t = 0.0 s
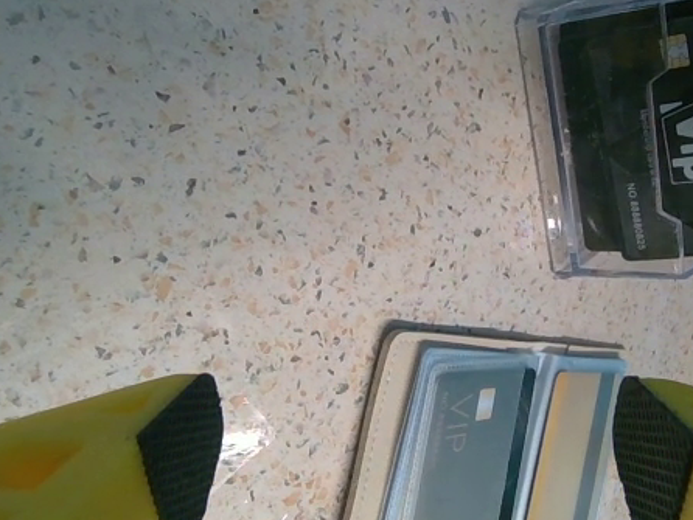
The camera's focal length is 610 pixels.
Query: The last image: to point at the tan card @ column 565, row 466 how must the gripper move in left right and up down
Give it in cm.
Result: 6.2 cm to the right, 14.4 cm down.
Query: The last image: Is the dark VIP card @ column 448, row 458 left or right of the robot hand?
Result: Right.
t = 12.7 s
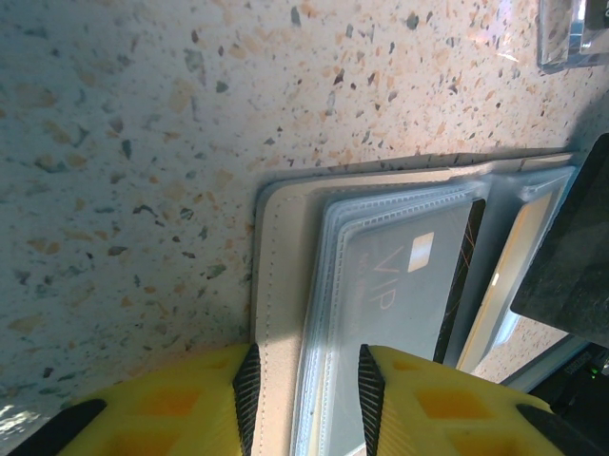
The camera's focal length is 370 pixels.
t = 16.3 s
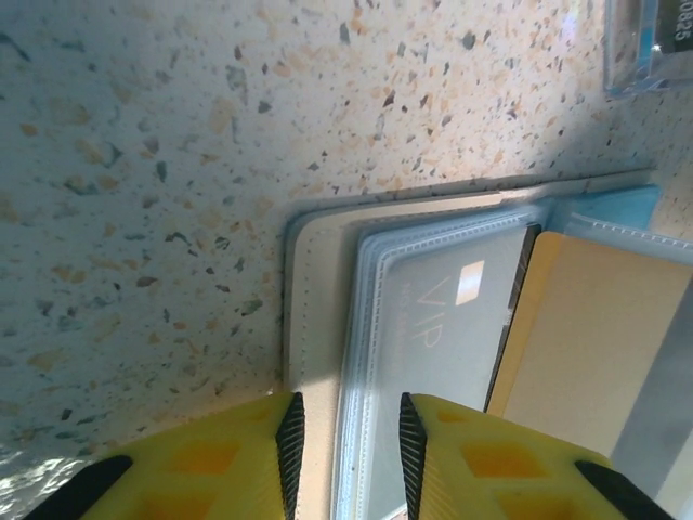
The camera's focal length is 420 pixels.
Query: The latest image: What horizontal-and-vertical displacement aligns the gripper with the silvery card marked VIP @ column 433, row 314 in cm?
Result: 1.9 cm to the right, 1.6 cm up.
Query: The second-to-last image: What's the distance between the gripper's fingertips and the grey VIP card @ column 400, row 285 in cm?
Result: 3.2 cm.
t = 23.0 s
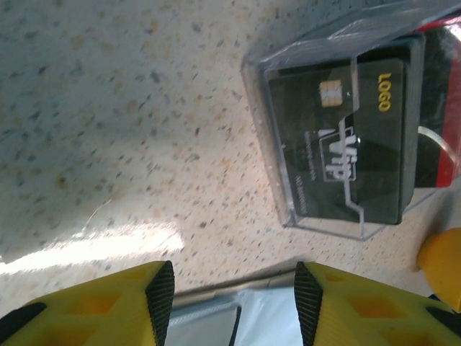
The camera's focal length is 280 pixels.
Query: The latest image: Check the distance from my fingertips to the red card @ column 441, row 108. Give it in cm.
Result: 12.3 cm.
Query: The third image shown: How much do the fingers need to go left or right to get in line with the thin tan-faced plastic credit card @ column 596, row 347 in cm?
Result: 6.7 cm to the right.
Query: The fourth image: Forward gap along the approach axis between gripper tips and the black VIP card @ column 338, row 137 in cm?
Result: 5.5 cm.
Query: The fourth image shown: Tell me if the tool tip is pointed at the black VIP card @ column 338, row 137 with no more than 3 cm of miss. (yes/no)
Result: No.
